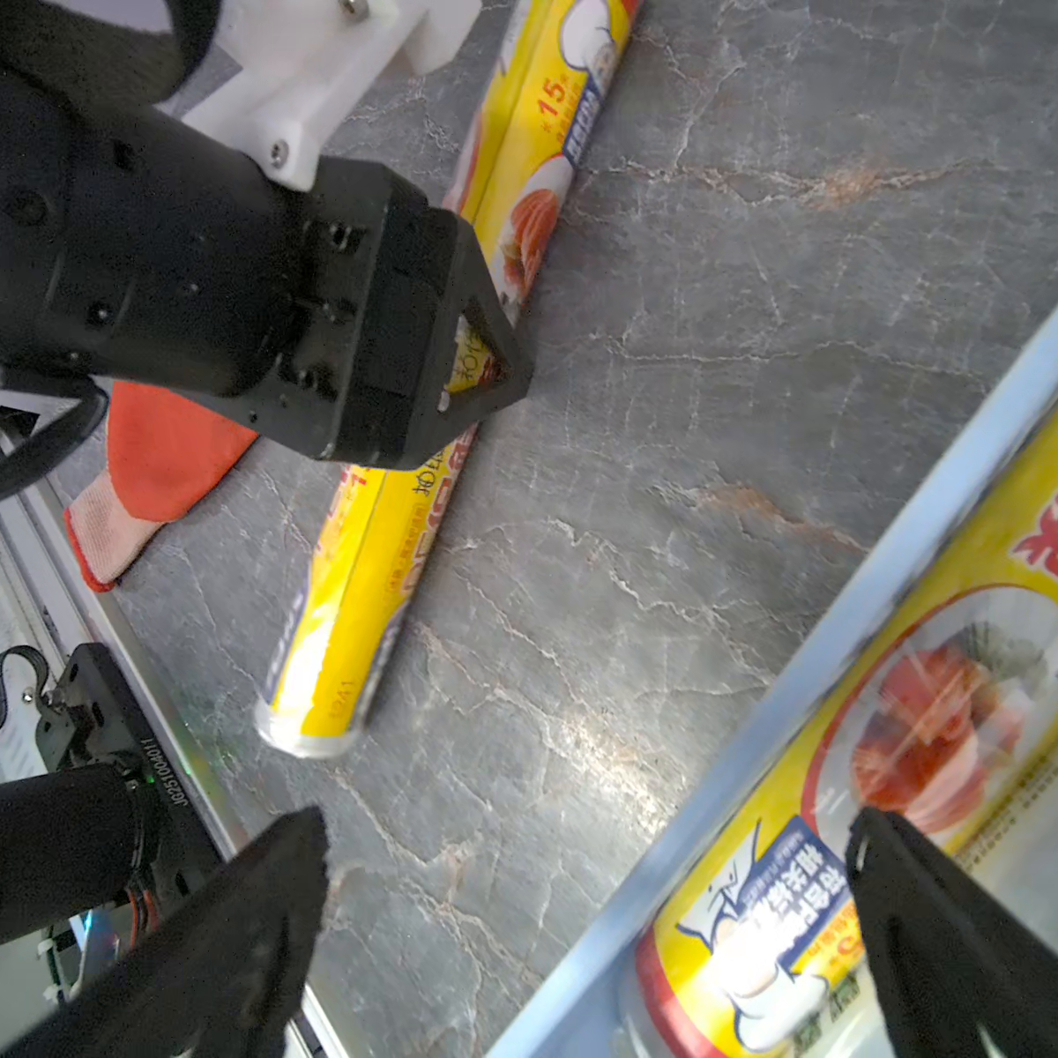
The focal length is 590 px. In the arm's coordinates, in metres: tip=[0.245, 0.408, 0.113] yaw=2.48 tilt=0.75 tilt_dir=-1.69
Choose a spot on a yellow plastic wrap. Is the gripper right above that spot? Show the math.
Yellow plastic wrap: at (563, 46)
Going straight down, the gripper lands at: (721, 744)
Gap right in the picture ~ -0.039 m
Gap up in the picture ~ 0.217 m
Picture right, in the arm's axes = (cos(yaw), sin(yaw)) = (cos(2.48), sin(2.48)) = (-0.789, 0.614)
Picture up, in the arm's axes = (-sin(yaw), cos(yaw)) = (-0.614, -0.789)
Move = gap right * picture right + gap up * picture up = -0.039 * (-0.789, 0.614) + 0.217 * (-0.614, -0.789) = (-0.102, -0.195) m
Goal = tip + move = (0.245, 0.408) + (-0.102, -0.195) = (0.143, 0.213) m
Distance to move = sqrt((-0.102)**2 + (-0.195)**2) = 0.220 m
Lined up (within 0.02 m)? 0.220 >= 0.02, so no
